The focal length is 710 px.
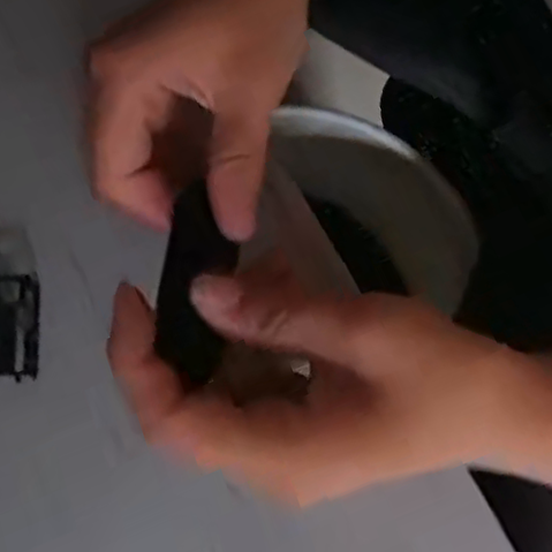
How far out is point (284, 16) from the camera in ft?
0.771

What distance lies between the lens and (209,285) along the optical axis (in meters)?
0.224

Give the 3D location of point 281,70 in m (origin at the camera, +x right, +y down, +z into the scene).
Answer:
(0.002, -0.072, 0.238)

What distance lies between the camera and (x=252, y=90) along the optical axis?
23.4 cm

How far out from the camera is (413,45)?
18.34 inches

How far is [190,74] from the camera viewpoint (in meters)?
0.223

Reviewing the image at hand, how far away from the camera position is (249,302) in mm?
223

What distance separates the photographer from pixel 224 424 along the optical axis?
8.21 inches

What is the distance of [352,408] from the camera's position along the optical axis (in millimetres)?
212

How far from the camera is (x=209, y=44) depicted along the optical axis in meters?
0.223
